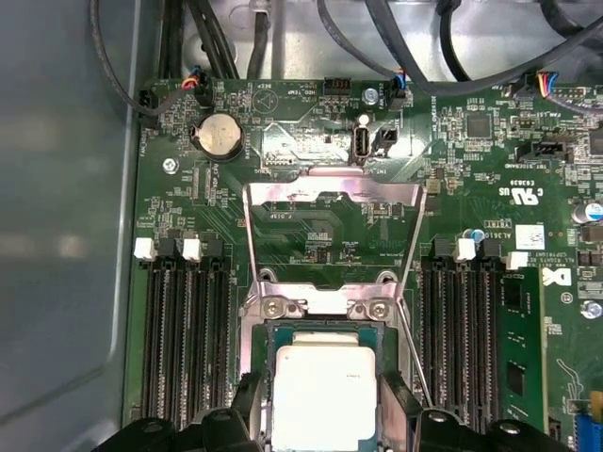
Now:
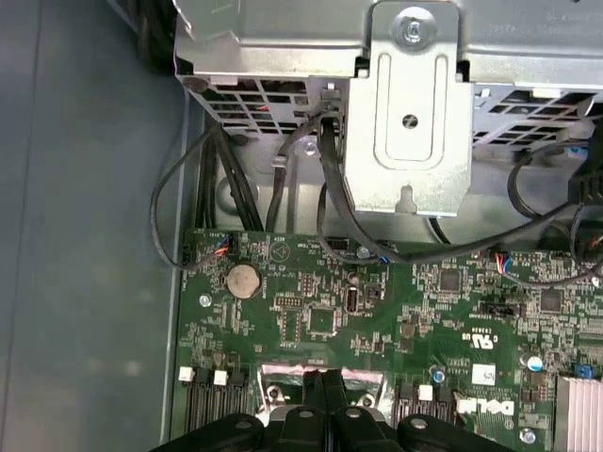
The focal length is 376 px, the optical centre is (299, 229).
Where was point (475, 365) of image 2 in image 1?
[518, 226]
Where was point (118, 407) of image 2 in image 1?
[36, 250]
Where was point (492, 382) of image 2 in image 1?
[541, 246]
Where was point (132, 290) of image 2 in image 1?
[61, 93]
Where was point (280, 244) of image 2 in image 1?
[265, 92]
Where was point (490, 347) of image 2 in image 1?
[534, 202]
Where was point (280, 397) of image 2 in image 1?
[274, 284]
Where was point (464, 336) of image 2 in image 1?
[501, 191]
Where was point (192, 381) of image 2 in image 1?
[154, 265]
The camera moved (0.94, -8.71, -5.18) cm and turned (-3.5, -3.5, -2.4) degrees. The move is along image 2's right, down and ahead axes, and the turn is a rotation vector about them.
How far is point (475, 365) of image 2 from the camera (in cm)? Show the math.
In image 1: (518, 226)
Lens distortion: small
Without the rotation = (518, 226) rotated by (3.5, 3.5, 2.4) degrees = (551, 212)
Shift in y = 212 - 365 = -153 px
Pixels from centre = 212 - 229 = -17 px
Depth = (focal length × move down - pixels from centre × move ahead) / shift = (376 × (-8.71) - (-17) × (-5.18)) / (-153) = (-3274.96 - 88.06) / (-153) = -3363.02 / (-153) = 22.0 cm
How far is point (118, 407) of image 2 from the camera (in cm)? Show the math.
In image 1: (36, 250)
Lens distortion: small
Without the rotation = (36, 250) rotated by (3.5, 3.5, 2.4) degrees = (69, 217)
Shift in y = 217 - 407 = -190 px
Pixels from centre = 217 - 229 = -12 px
Depth = (focal length × move down - pixels from centre × move ahead) / shift = (376 × (-8.71) - (-12) × (-5.18)) / (-190) = (-3274.96 - 62.16) / (-190) = -3337.12 / (-190) = 17.6 cm
